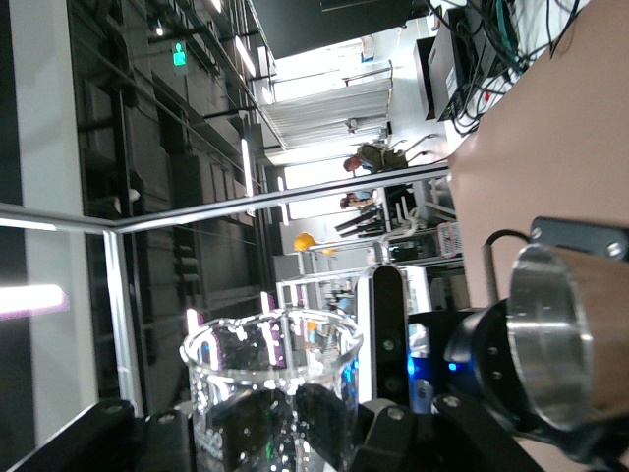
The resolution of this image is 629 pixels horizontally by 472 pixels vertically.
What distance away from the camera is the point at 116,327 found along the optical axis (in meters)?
1.27

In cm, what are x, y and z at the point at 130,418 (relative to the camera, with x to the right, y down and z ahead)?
(-4.8, 4.7, 9.8)

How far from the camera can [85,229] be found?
3.921 feet

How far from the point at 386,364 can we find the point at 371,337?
0.044ft

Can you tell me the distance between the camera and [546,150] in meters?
0.61

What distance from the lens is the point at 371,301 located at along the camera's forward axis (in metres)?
0.17

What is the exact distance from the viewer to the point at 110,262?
1.28 metres

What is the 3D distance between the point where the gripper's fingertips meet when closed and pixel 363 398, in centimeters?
3.4

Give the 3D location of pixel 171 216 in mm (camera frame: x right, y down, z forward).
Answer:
(-484, -69, 1264)

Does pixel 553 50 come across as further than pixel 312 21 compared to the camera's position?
No

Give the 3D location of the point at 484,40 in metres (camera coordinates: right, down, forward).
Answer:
(0.321, -0.378, 0.723)

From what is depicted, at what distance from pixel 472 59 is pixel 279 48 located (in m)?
0.42

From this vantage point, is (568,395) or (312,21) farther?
(312,21)

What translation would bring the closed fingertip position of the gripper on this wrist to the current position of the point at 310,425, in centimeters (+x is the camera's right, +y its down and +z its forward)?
(0.9, -1.2, -6.8)

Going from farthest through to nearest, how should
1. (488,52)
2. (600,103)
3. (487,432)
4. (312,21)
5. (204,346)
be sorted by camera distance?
(312,21) > (488,52) > (600,103) > (204,346) > (487,432)

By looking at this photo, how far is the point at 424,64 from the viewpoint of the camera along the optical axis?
1123 mm

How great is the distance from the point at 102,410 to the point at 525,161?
2.473ft

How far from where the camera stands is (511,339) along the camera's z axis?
14.8 cm

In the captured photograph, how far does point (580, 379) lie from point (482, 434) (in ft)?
0.18

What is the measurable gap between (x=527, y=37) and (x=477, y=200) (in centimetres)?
43.7

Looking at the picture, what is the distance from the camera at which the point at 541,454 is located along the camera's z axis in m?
0.80

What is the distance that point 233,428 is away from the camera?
9.2cm

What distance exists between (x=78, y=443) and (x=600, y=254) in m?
0.21

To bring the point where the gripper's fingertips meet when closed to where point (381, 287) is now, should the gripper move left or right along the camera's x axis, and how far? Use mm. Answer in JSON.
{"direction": "right", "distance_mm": 40}

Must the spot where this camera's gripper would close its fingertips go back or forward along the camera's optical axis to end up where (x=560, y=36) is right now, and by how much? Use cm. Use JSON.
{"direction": "forward", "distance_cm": 36.4}

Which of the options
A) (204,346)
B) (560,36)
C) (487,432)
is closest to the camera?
(487,432)

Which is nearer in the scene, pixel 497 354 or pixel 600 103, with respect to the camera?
pixel 497 354
